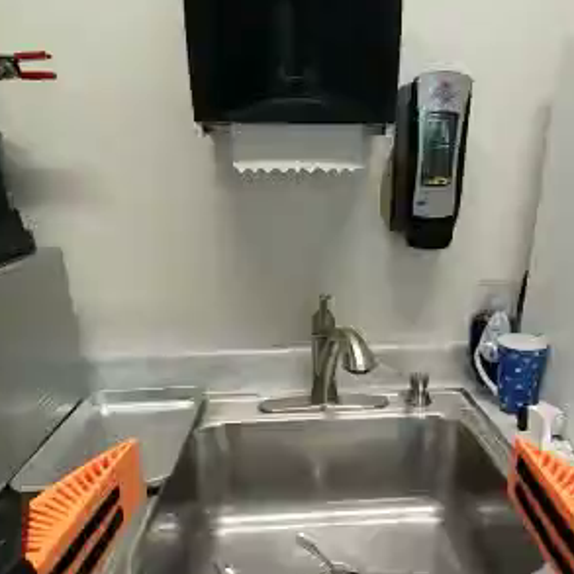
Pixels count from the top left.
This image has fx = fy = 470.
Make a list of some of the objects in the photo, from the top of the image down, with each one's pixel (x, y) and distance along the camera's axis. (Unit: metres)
- soap dispenser: [426, 175], 0.828 m
- metal faucet: [347, 345], 0.725 m
- blue mug: [522, 357], 0.859 m

